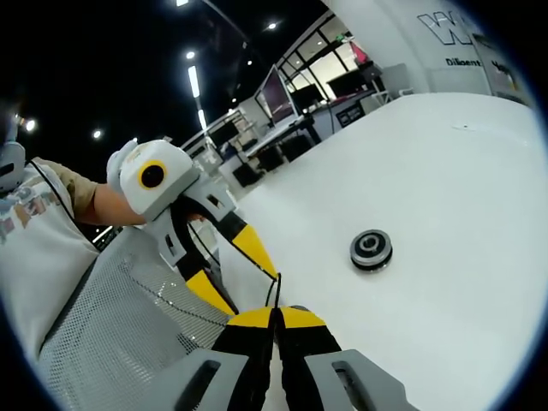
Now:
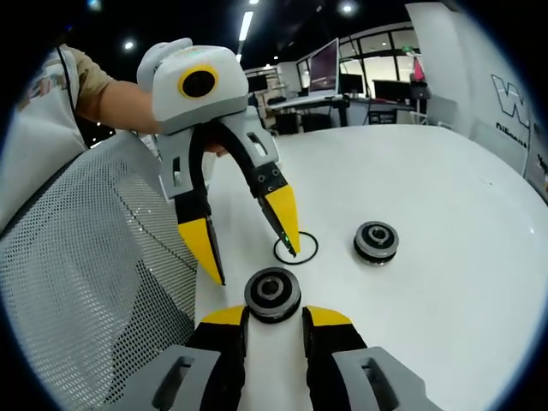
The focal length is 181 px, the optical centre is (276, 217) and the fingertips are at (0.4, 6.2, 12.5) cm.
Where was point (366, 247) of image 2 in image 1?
[360, 259]
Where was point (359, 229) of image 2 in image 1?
[352, 245]
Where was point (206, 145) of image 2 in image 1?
[187, 216]
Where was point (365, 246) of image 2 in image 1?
[360, 259]
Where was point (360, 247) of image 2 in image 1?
[356, 261]
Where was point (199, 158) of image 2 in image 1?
[185, 229]
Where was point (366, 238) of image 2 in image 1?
[359, 251]
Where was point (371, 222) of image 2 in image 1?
[360, 234]
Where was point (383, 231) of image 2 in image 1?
[373, 238]
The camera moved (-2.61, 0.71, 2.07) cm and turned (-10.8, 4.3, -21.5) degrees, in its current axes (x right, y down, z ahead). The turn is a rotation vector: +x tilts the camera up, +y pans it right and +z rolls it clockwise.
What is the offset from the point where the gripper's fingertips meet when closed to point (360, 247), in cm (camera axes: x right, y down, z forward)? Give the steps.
Match in image 1: (356, 261)
Lens distortion: too large to triangulate
Depth by eye ≈ 14.3 cm
Right of the camera ≈ 7.3 cm
Down from the camera ≈ 2.6 cm
From the fingertips = (right, down, depth) - fingertips = (7.3, 2.6, 14.3) - (0.4, 6.2, 12.5) = (6.9, -3.6, 1.8) cm
Between the fingers? no
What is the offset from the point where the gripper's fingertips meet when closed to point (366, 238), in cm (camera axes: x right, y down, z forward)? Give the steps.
Match in image 1: (359, 251)
Lens distortion: too large to triangulate
Depth by eye ≈ 14.5 cm
Right of the camera ≈ 7.9 cm
Down from the camera ≈ 1.8 cm
From the fingertips = (right, down, depth) - fingertips = (7.9, 1.8, 14.5) - (0.4, 6.2, 12.5) = (7.5, -4.4, 2.0) cm
Between the fingers? no
